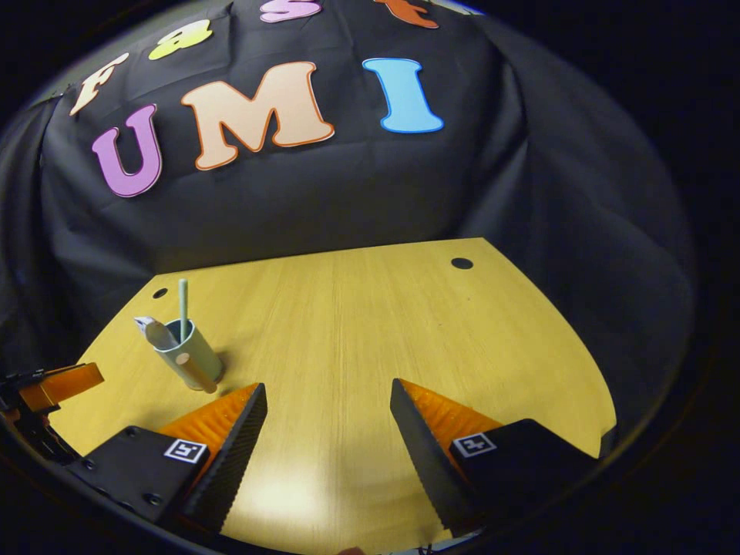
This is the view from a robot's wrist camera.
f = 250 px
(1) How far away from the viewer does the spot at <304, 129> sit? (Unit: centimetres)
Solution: ~49.2 centimetres
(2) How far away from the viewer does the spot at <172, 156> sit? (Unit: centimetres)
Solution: ~43.5 centimetres
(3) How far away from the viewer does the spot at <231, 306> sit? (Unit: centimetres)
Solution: ~51.0 centimetres
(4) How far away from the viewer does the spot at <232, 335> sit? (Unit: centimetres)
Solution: ~42.2 centimetres
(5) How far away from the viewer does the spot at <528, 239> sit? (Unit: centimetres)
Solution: ~73.7 centimetres
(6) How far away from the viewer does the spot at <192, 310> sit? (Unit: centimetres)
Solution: ~49.8 centimetres
